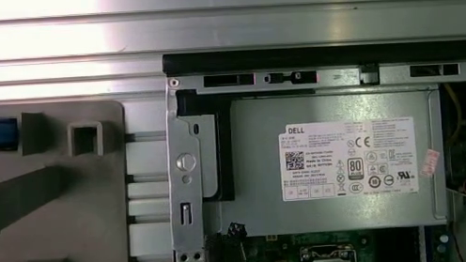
farther item, the fixture vs the power supply box	the fixture
the power supply box length	110 mm
the power supply box est. width	76 mm
